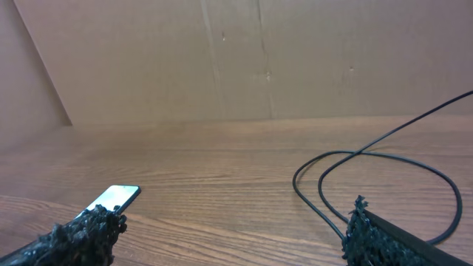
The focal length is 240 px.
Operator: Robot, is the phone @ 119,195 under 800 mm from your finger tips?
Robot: yes
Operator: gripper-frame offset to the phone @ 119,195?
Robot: left 216 mm, then down 220 mm, then forward 281 mm
